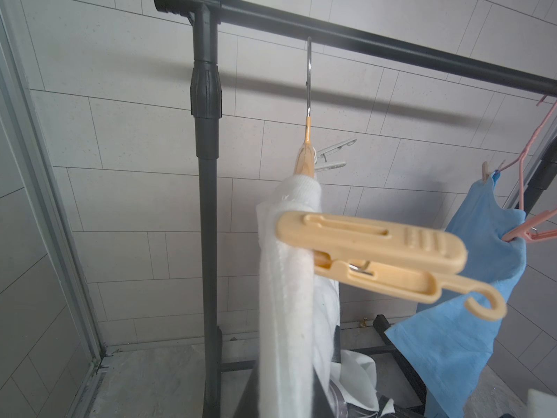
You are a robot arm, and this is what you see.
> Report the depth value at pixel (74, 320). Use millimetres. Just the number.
496
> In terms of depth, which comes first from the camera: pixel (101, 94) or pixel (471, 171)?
pixel (101, 94)
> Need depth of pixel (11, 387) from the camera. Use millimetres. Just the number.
358
